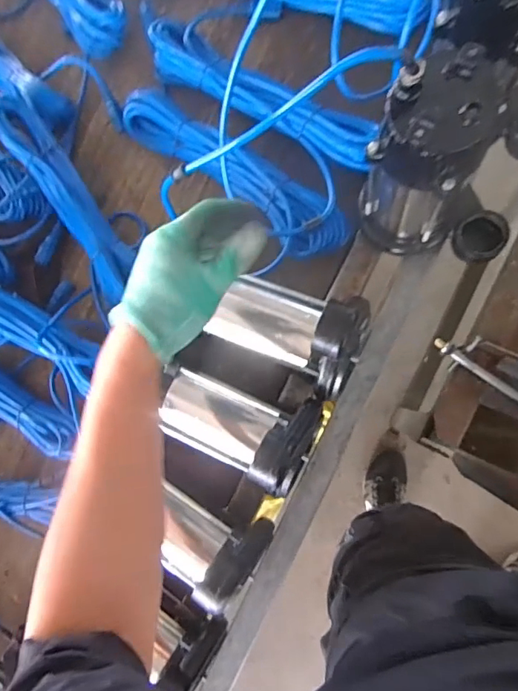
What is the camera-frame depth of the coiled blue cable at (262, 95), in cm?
62.9
